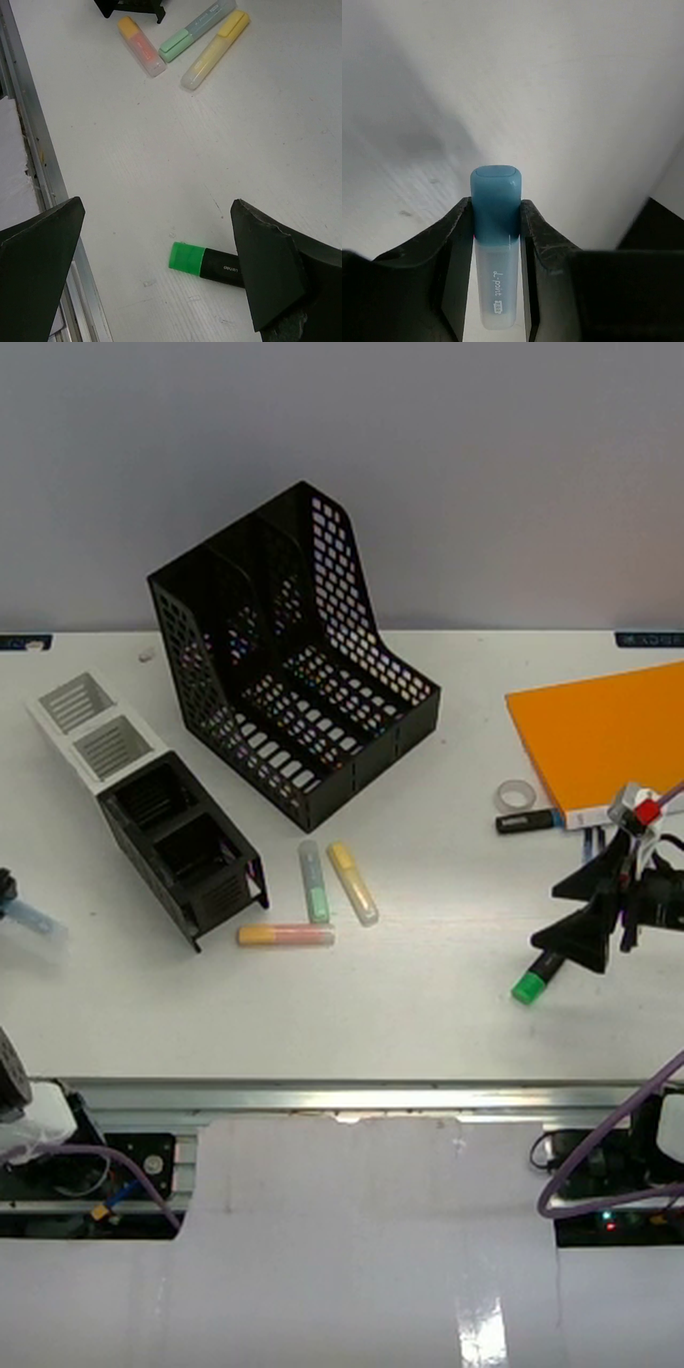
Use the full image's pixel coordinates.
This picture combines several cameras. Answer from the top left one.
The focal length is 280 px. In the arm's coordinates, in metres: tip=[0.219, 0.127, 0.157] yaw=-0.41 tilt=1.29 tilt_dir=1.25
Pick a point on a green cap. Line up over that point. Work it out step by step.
Green cap: at (186, 258)
Spot straight below the gripper: (205, 245)
Gap right in the image: about -0.016 m
Gap up in the image: about -0.013 m
Image right, in the arm's axes = (cos(yaw), sin(yaw)) = (cos(-0.41), sin(-0.41)) = (0.917, -0.399)
Image up, in the arm's axes = (-sin(yaw), cos(yaw)) = (0.399, 0.917)
Move = gap right * image right + gap up * image up = -0.016 * (0.917, -0.399) + (-0.013) * (0.399, 0.917) = (-0.020, -0.006) m
New position = tip + move = (0.219, 0.127) + (-0.020, -0.006) = (0.199, 0.121) m
Length of the move = sqrt((-0.020)^2 + (-0.006)^2) = 0.021 m
Lined up before moving (within 0.02 m)? 0.021 >= 0.02, so no
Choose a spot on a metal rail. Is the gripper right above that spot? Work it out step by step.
Metal rail: at (33, 142)
Spot straight below the gripper: (205, 245)
Gap right in the image: about -0.250 m
Gap up in the image: about 0.159 m
Image right, in the arm's axes = (cos(yaw), sin(yaw)) = (cos(-0.41), sin(-0.41)) = (0.917, -0.399)
Image up, in the arm's axes = (-sin(yaw), cos(yaw)) = (0.399, 0.917)
Move = gap right * image right + gap up * image up = -0.250 * (0.917, -0.399) + 0.159 * (0.399, 0.917) = (-0.166, 0.246) m
New position = tip + move = (0.219, 0.127) + (-0.166, 0.246) = (0.053, 0.373) m
Length of the move = sqrt((-0.166)^2 + 0.246^2) = 0.297 m
Lined up (within 0.02 m)? 0.297 >= 0.02, so no
